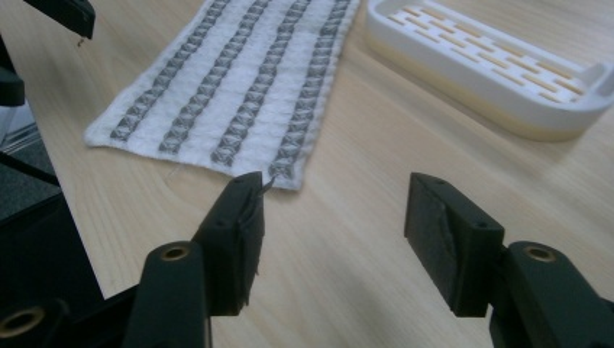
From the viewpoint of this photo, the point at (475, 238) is 7.0 centimeters away.
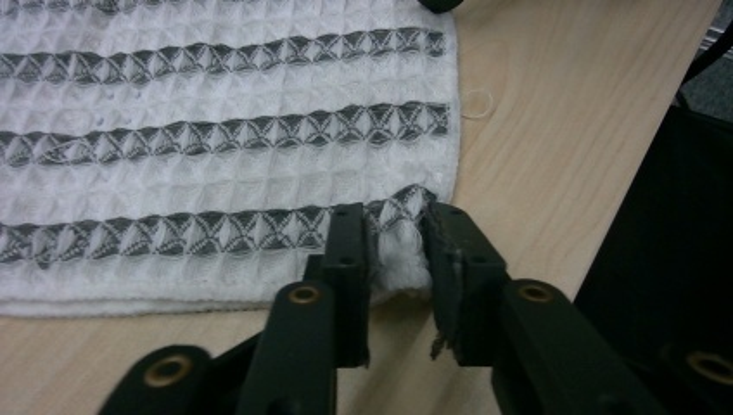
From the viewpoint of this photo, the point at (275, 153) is 13.0 centimeters away.
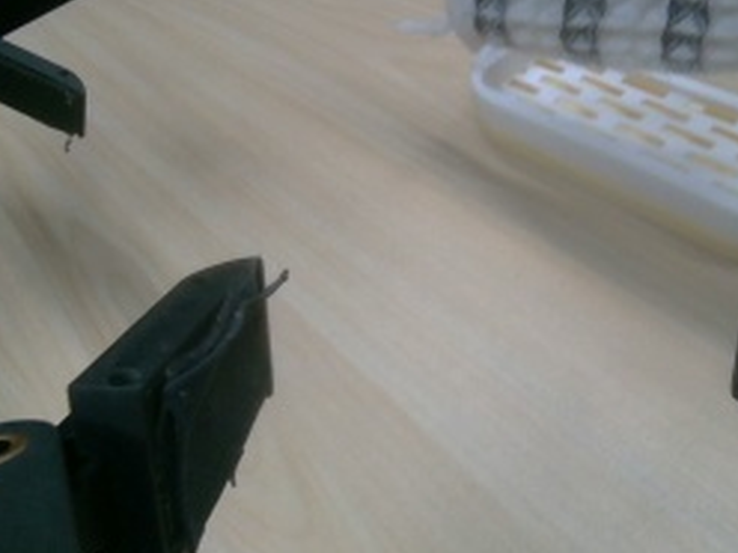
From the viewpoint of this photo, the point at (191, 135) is 34.8 centimeters away.
